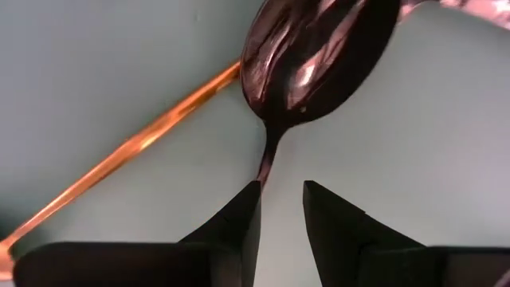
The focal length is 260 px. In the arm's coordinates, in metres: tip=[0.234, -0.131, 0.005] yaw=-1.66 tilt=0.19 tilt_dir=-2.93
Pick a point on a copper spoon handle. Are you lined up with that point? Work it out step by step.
Copper spoon handle: pixel (124, 153)
Going straight down, the gripper lands at: (278, 176)
Gap right in the picture: about -0.065 m
Gap up in the picture: about 0.016 m
Picture right, in the arm's axes = (cos(yaw), sin(yaw)) = (cos(-1.66), sin(-1.66)) = (-0.089, -0.996)
Picture up, in the arm's axes = (-sin(yaw), cos(yaw)) = (0.996, -0.089)
Move = gap right * picture right + gap up * picture up = -0.065 * (-0.089, -0.996) + 0.016 * (0.996, -0.089) = (0.022, 0.063) m
Goal = tip + move = (0.234, -0.131) + (0.022, 0.063) = (0.256, -0.068) m
Distance to move = sqrt(0.022^2 + 0.063^2) = 0.067 m
Lined up (within 0.02 m)? 0.067 >= 0.02, so no
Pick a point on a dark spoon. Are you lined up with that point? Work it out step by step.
Dark spoon: pixel (318, 56)
Going straight down, the gripper lands at: (278, 176)
Gap right in the picture: about 0.010 m
Gap up in the picture: about 0.054 m
Picture right, in the arm's axes = (cos(yaw), sin(yaw)) = (cos(-1.66), sin(-1.66)) = (-0.089, -0.996)
Picture up, in the arm's axes = (-sin(yaw), cos(yaw)) = (0.996, -0.089)
Move = gap right * picture right + gap up * picture up = 0.010 * (-0.089, -0.996) + 0.054 * (0.996, -0.089) = (0.053, -0.015) m
Goal = tip + move = (0.234, -0.131) + (0.053, -0.015) = (0.287, -0.146) m
Distance to move = sqrt(0.053^2 + (-0.015)^2) = 0.055 m
Lined up (within 0.02 m)? 0.055 >= 0.02, so no
